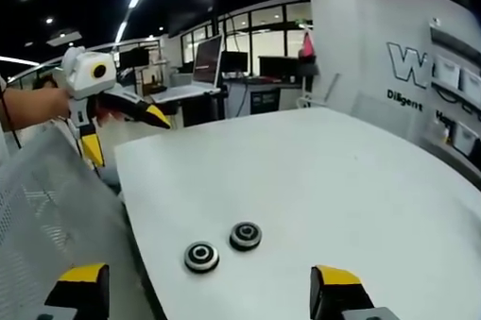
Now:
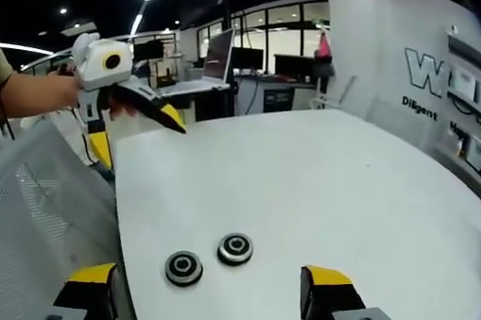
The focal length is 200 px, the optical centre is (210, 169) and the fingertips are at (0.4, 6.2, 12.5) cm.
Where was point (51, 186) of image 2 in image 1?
[62, 192]
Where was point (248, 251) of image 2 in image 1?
[257, 237]
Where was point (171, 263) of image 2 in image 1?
[190, 252]
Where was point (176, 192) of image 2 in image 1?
[182, 189]
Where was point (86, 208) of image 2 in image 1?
[96, 210]
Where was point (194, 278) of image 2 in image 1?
[211, 265]
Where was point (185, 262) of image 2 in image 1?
[203, 251]
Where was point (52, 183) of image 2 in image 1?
[63, 189]
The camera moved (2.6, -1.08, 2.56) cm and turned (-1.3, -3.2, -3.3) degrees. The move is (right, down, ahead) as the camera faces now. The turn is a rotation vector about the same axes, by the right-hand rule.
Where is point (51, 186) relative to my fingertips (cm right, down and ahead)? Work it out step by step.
Same point in image 1: (62, 192)
Lens distortion: too large to triangulate
Depth: about 21.9 cm
Right of the camera: about -22.6 cm
Down from the camera: about 2.5 cm
From the fingertips = (right, down, depth) - fingertips = (-22.6, 2.5, 21.9) - (0.4, 6.2, 12.5) = (-23.0, -3.7, 9.4) cm
Is that point where the fingertips would close? no
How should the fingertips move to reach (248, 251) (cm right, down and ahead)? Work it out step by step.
Same point in image 1: (257, 237)
Lens distortion: small
With the camera's turn undone = (257, 237) rotated by (1.3, 3.2, 3.3) degrees = (265, 236)
Disparity in x = 265 - 248 = 17 px
Pixels from centre = 265 - 210 = 55 px
Depth = (focal length * move right - pixels from centre * move ahead) / disparity = (200 * 2.6 - 55 * 2.56) / 17 = (520 - 140.8) / 17 = 379.2 / 17 = 22.3 cm
Right of the camera: about 4.5 cm
Down from the camera: about 9.9 cm
From the fingertips = (right, down, depth) - fingertips = (4.5, 9.9, 22.3) - (0.4, 6.2, 12.5) = (4.1, 3.7, 9.8) cm
Is that point where the fingertips would close? no
